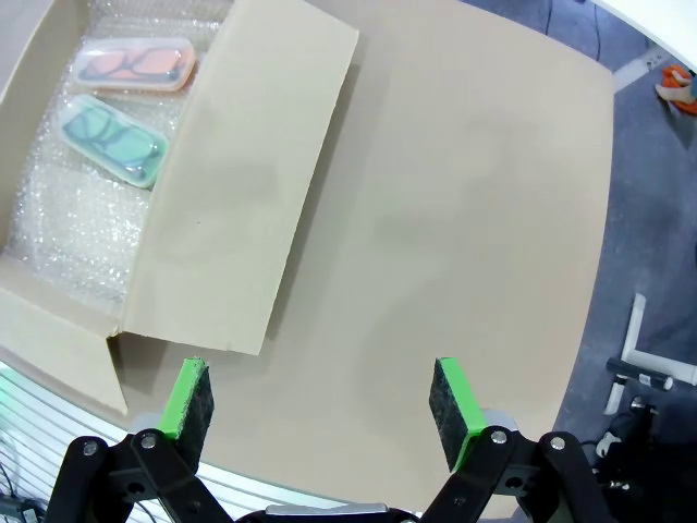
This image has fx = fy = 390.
In the actual world, the spot at [171, 258] is how far from the cases near [112, 141]? Answer in inches. 7.2 in
In the actual world, the spot at [406, 284] is how far from the spot at [333, 210]? Answer in inches. 4.0 in
In the actual world, the spot at [236, 205] is how far from the spot at [231, 19]? Answer in inches. 6.7 in
In the actual world, the spot at [21, 264] is how far from the spot at [45, 389]? Answer in inches. 6.3 in
Looking from the camera, how much further away is the spot at [333, 210] than the spot at [231, 19]? Answer in inches. 3.7 in
The spot at [406, 284] vs the spot at [171, 258], which is nearer the lens? the spot at [171, 258]
I want to know how far the cases near [112, 141] is from the camera. Answer in inches. 14.1 in
